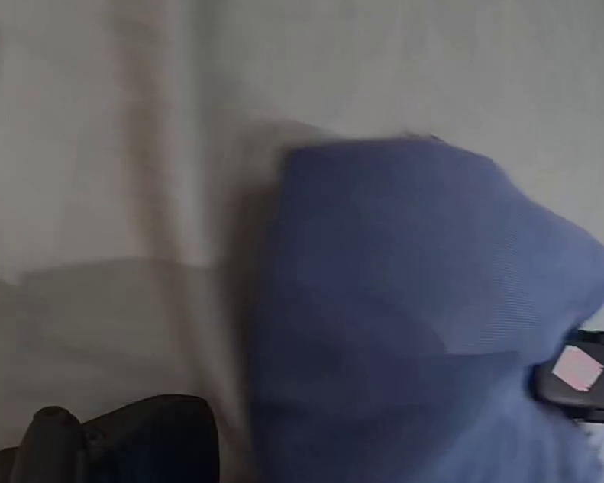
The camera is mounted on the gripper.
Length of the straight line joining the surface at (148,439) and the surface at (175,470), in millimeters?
Around 12 millimeters

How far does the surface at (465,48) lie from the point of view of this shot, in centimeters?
Around 20.0 centimeters

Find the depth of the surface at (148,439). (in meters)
Around 0.077 meters

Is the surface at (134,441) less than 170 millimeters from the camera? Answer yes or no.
Yes

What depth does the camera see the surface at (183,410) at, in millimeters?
Around 90 millimeters

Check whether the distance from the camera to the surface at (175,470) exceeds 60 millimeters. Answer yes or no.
Yes

